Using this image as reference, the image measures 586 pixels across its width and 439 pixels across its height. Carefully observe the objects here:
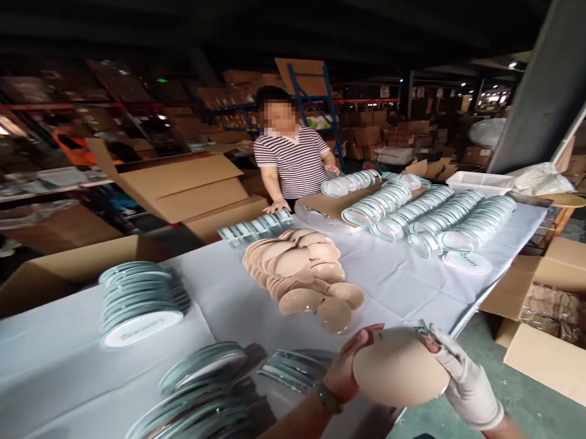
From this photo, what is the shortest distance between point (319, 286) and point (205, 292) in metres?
0.497

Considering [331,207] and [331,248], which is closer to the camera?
[331,248]

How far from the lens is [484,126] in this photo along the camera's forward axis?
1.926m

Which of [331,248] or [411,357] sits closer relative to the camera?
[411,357]

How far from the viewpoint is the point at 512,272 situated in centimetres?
96.5

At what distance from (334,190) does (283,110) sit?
23.13 inches

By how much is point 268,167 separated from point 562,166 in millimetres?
2084

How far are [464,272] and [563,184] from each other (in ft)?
4.105

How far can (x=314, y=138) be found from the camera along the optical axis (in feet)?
4.668

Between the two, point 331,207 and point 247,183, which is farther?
point 247,183

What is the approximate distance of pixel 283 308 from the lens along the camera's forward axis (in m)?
0.725

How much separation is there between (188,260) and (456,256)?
1275mm

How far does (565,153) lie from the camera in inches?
35.28

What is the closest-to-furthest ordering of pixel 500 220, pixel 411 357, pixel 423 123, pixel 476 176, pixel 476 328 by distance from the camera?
pixel 411 357 < pixel 500 220 < pixel 476 328 < pixel 476 176 < pixel 423 123

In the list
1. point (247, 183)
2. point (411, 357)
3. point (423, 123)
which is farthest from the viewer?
point (423, 123)

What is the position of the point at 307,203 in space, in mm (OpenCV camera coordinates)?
(91, -125, 1296)

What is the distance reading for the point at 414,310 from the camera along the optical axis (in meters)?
0.559

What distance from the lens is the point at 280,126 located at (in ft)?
3.909

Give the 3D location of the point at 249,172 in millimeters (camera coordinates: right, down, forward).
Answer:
(-509, -813, 3151)

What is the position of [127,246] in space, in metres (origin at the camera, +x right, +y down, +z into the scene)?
(-1.180, 0.287, 2.138)

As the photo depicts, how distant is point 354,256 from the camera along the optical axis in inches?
35.48

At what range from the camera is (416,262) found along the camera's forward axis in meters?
0.730

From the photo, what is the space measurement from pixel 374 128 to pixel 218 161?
3414 millimetres
